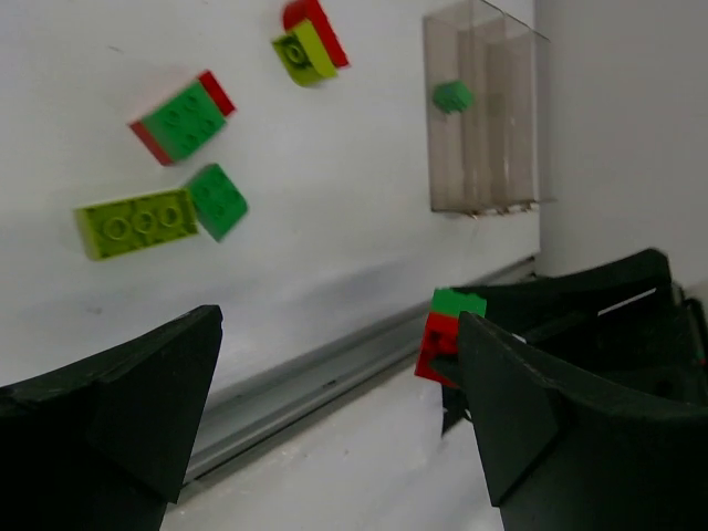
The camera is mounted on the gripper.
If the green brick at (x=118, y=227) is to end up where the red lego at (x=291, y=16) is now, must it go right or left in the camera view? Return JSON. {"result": "right"}
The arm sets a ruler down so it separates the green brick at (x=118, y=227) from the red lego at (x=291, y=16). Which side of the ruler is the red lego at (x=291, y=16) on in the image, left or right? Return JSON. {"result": "right"}
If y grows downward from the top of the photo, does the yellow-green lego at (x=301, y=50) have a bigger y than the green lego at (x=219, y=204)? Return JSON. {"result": "no"}
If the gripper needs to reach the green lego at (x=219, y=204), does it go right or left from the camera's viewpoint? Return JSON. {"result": "left"}
